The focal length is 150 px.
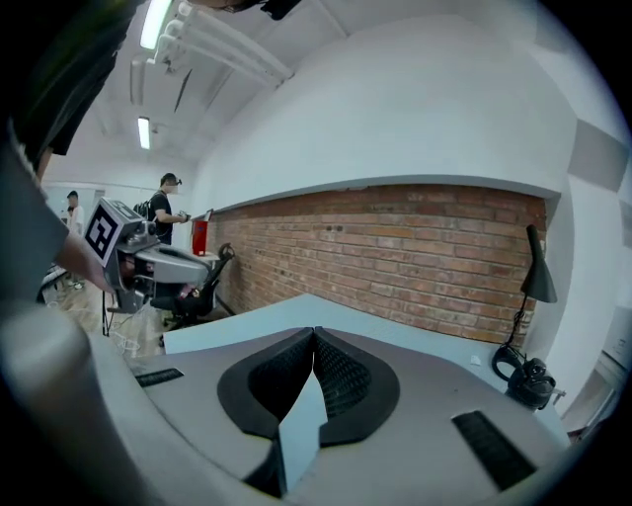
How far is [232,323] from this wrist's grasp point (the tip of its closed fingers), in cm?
60.5

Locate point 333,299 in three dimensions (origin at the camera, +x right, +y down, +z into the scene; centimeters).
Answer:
(11.1, 27.2, 89.9)

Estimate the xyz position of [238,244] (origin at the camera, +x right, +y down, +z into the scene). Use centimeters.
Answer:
(-92.4, -13.4, 168.9)

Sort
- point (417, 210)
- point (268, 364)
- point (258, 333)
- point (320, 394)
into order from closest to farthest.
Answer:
1. point (268, 364)
2. point (320, 394)
3. point (258, 333)
4. point (417, 210)

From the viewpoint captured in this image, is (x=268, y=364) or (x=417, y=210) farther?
(x=417, y=210)

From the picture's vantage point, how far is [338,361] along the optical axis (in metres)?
0.08

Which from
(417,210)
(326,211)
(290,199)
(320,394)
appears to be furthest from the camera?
(290,199)

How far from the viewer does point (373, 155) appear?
0.58 meters

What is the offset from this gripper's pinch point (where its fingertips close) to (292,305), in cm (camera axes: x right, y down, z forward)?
(-11.7, 22.4, 69.4)

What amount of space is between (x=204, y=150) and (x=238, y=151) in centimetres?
253.9

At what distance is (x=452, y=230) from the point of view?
0.52m

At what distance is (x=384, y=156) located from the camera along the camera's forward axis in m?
0.55

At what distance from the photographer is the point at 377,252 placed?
733mm

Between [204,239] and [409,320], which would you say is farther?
[204,239]

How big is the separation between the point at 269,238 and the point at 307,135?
0.86m

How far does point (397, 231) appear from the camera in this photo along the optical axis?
26.38 inches

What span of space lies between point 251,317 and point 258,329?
0.324 feet

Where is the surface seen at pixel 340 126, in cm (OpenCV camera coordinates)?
(13.8, -71.1, 67.3)

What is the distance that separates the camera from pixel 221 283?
6.966ft

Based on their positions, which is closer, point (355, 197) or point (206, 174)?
point (355, 197)

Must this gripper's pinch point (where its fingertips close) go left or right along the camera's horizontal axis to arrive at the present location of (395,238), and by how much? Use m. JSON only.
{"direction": "right", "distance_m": 0.398}

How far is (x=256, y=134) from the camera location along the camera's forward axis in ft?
4.03

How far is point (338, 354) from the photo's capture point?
0.08 meters

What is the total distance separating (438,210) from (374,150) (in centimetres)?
39.6

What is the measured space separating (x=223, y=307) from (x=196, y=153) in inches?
151.61

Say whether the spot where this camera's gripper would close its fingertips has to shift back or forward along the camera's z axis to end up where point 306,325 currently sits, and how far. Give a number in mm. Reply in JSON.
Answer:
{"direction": "forward", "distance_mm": 515}

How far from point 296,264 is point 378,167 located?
797 mm
